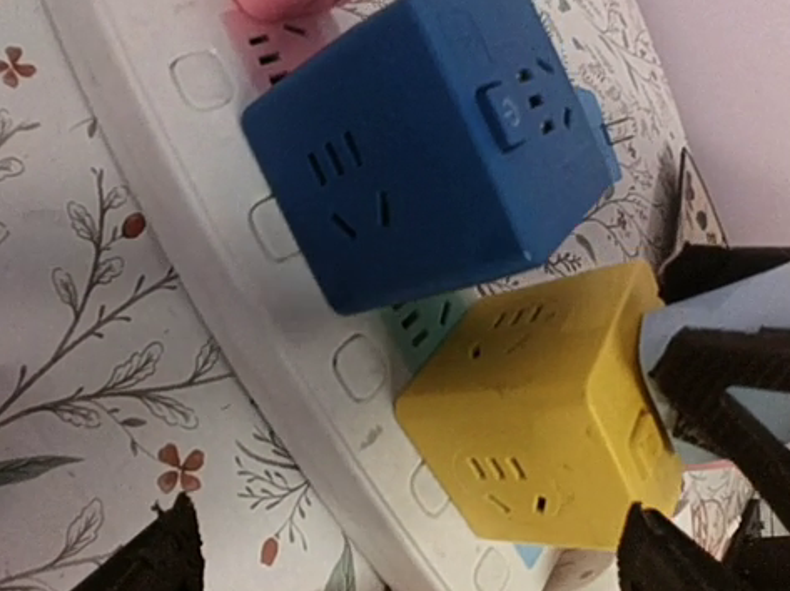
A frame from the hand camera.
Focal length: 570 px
Switching this landscape shot to portrait by rotating it 90 degrees to the right, is the plug below or above the strip?
1: above
2: below
2
A person stands opposite the camera, facing it. Is 'reach right from the yellow cube at [538, 406]' the right advice for getting the strip?
1: yes
2: no
1
Using top-left origin pixel coordinates, which of the yellow cube at [538, 406] or the strip has the minimum vertical coordinate?
1: the yellow cube
2: the strip
2
If crop_x is updated from the plug's center x to the yellow cube at [538, 406]'s center x, does the crop move toward the right or left?
1: left
2: right
1
